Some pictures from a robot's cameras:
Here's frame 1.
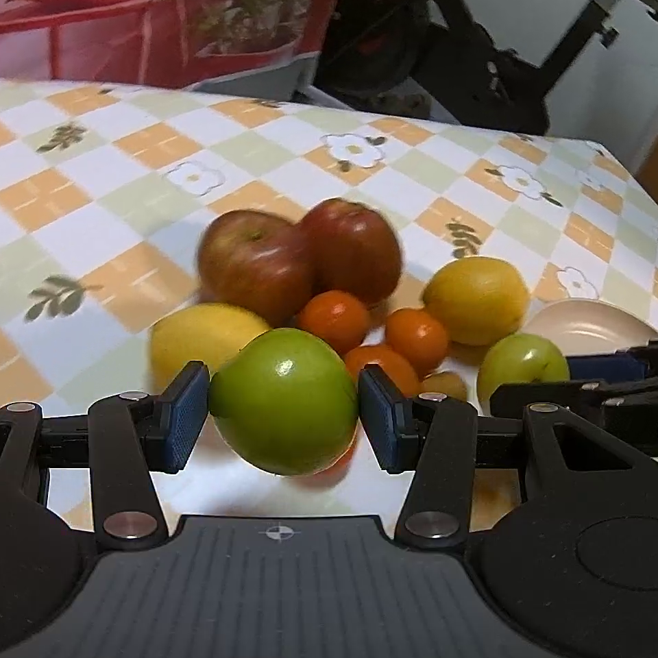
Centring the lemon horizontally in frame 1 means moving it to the left.
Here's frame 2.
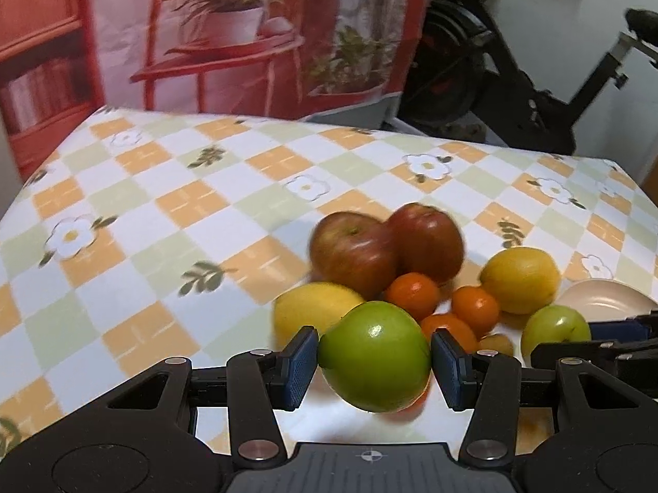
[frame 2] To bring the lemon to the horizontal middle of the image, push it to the left.
